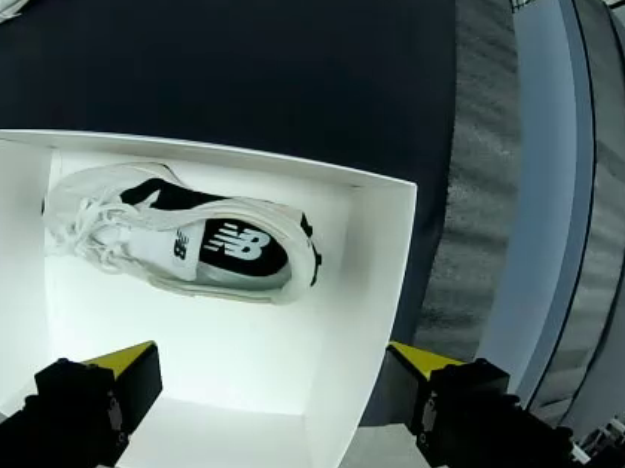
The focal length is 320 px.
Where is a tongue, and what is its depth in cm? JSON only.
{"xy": [173, 251], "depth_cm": 24.6}
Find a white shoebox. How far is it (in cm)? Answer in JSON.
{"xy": [255, 415], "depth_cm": 35.1}
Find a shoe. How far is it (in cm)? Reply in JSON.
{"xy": [133, 220], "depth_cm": 24.3}
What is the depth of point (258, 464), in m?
0.27
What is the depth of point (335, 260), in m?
0.34
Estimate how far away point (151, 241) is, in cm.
24.7
